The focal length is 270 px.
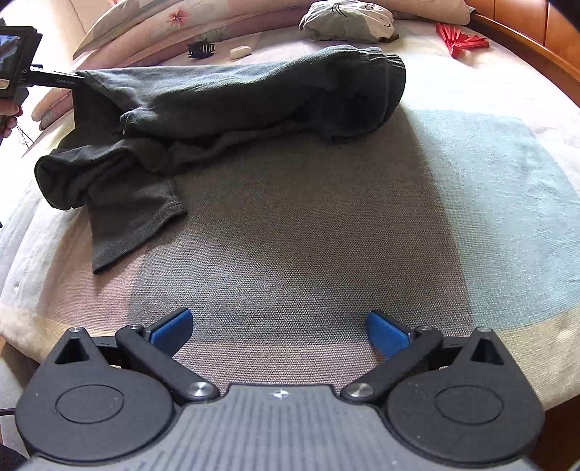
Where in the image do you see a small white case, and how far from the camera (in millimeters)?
(241, 52), 463 millimeters

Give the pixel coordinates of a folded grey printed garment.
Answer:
(348, 19)

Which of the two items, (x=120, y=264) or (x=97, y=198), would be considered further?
(x=97, y=198)

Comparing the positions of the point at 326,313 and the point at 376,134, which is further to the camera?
the point at 376,134

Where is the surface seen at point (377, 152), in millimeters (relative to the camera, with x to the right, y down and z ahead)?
(84, -84, 213)

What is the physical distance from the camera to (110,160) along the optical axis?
0.763 ft

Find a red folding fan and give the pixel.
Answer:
(462, 42)

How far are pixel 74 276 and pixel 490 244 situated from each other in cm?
36.7

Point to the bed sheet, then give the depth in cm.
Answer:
(362,235), 17.5 cm

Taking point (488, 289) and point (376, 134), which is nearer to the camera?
point (488, 289)

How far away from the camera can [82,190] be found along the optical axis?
0.238 m

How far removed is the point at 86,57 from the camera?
26.59 inches

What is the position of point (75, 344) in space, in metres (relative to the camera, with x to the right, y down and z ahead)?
(-0.067, 0.031, 0.066)

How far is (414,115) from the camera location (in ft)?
0.773

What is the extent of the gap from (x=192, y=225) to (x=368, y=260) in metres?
0.138

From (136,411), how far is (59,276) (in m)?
0.284

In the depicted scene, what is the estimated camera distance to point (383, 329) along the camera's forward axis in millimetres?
109

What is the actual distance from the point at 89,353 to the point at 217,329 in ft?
0.341

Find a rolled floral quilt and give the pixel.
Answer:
[145,33]

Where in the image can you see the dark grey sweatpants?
(225, 119)

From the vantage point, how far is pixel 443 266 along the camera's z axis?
14.9 cm

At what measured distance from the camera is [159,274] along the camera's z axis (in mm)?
194

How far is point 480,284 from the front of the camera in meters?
0.136
